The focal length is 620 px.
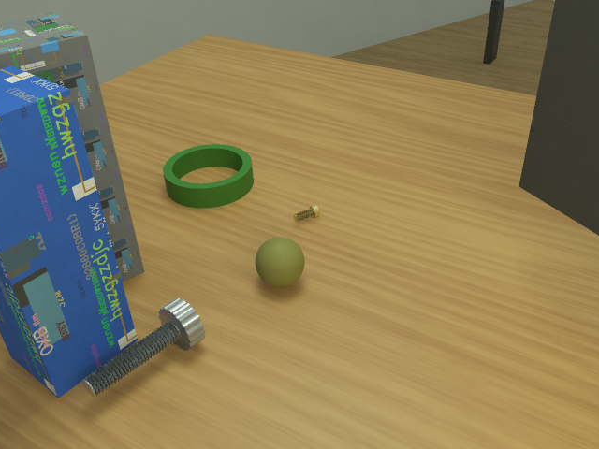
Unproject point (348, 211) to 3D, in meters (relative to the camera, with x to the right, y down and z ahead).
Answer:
(0.050, -0.013, 0.627)

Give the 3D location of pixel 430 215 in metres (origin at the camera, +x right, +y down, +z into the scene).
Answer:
(0.132, -0.009, 0.616)

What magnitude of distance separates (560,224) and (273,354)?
0.31 metres

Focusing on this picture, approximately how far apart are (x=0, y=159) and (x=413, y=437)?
12.10 inches

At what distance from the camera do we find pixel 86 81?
0.45 metres

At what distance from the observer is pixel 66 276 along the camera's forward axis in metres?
0.41

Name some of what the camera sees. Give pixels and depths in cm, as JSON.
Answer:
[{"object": "bolt", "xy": [307, 213], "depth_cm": 61.2}, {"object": "ball", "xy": [280, 261], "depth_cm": 51.0}, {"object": "box", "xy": [28, 220], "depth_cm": 37.8}]

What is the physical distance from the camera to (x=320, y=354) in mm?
472

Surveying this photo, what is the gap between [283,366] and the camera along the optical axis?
1.521 feet

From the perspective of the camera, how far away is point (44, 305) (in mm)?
409

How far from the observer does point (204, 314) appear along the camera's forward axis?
0.51m

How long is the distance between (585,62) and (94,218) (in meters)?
0.35

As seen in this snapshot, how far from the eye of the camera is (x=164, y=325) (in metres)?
0.47

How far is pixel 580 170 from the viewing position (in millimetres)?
457

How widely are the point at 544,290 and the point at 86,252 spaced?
0.37 m
